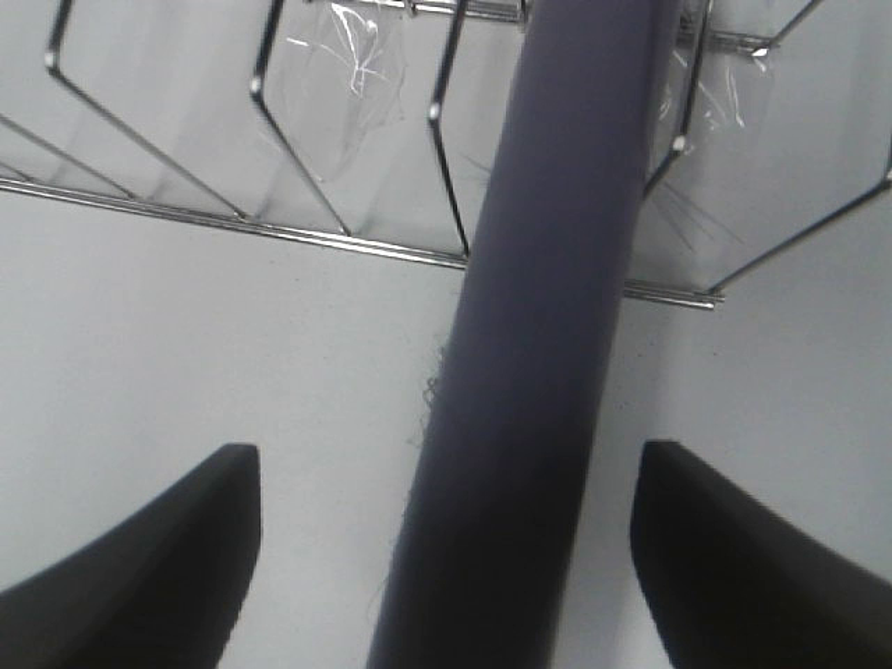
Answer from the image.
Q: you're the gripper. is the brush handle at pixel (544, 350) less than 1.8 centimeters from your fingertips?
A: No.
